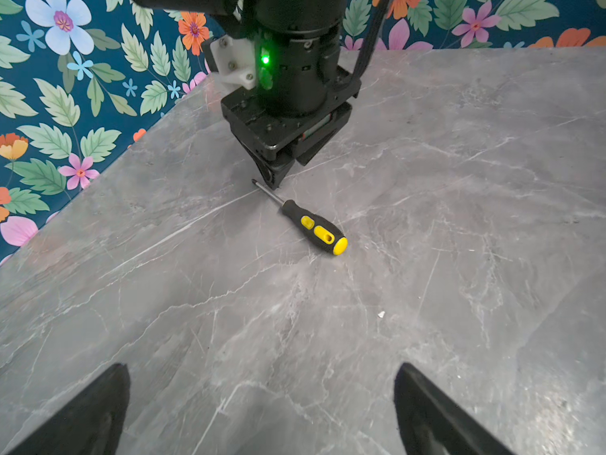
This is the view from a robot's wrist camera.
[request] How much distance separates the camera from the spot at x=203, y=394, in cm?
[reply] 21.3cm
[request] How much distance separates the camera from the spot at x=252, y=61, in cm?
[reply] 17.5cm
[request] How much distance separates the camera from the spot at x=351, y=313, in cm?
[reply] 24.3cm
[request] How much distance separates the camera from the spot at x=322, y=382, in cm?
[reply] 21.3cm
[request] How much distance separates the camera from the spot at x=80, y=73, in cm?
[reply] 38.6cm
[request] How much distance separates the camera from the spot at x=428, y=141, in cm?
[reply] 36.3cm
